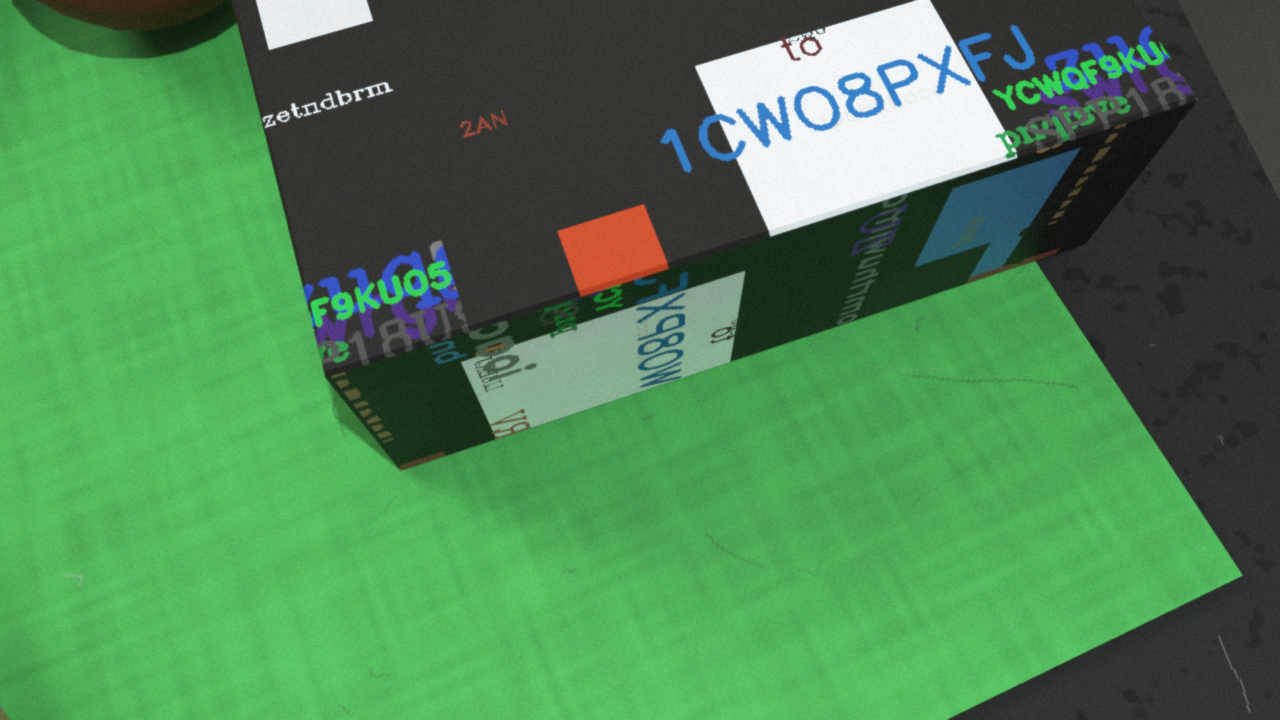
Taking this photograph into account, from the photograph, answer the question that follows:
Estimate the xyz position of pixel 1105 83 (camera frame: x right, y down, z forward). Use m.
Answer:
(0.087, -0.051, 0.195)

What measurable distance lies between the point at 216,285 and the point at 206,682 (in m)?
0.090

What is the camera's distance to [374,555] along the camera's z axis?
222mm

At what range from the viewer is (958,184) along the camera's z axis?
192mm

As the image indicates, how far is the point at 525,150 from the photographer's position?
192 millimetres

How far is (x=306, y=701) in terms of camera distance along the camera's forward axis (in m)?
0.211

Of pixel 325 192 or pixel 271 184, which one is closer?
pixel 325 192

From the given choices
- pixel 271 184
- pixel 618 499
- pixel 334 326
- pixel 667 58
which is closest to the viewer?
pixel 334 326

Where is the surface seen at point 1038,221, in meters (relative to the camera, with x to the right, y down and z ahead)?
(0.085, -0.029, 0.222)

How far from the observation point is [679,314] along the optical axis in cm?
20.2

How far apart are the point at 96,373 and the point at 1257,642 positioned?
0.257 meters

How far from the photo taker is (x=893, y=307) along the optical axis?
240mm

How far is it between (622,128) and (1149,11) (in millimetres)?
167

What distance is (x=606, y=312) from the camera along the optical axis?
19.0 centimetres

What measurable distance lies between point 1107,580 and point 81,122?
265 millimetres

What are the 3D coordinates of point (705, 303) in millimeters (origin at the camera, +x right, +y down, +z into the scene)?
(13, -11, 202)

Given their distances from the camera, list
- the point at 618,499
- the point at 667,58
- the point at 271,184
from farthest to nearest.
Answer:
the point at 271,184
the point at 618,499
the point at 667,58

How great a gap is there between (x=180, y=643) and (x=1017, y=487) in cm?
17.8

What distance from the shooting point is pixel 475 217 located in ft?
0.612

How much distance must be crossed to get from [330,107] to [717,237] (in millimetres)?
77

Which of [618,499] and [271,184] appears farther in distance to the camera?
[271,184]

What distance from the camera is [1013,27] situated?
0.657 feet

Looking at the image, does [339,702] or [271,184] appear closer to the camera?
[339,702]
